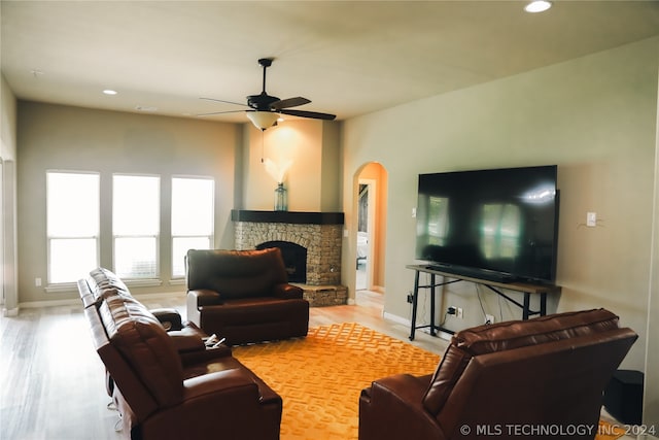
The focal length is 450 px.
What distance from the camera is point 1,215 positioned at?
572 cm

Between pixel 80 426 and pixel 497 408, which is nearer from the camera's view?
pixel 497 408

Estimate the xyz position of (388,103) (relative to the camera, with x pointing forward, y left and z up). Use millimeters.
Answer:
(5895, -783, 1539)

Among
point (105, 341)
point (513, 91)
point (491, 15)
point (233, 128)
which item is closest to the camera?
point (105, 341)

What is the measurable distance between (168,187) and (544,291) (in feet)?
19.1

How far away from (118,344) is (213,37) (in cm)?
257

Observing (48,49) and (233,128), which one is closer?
(48,49)

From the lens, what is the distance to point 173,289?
24.4ft

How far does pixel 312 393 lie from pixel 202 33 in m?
3.03

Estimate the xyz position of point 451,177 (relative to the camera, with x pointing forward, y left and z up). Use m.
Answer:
(4.88, -1.34, 0.46)

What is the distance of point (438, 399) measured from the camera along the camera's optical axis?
2084mm

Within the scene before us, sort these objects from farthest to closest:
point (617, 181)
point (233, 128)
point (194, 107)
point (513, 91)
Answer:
point (233, 128)
point (194, 107)
point (513, 91)
point (617, 181)

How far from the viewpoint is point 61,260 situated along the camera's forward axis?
668 cm

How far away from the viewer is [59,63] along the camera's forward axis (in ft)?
14.5

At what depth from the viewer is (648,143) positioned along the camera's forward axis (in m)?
3.42

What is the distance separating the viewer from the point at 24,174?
6.35 meters

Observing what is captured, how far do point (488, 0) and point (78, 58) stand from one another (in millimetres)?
3671

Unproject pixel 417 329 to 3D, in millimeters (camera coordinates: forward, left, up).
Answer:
(5602, -1106, -1372)

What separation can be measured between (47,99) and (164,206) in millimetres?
2201

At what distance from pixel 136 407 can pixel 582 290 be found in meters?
3.55

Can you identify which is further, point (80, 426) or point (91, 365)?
point (91, 365)

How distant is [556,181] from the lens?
3.86m

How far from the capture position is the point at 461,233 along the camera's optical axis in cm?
474
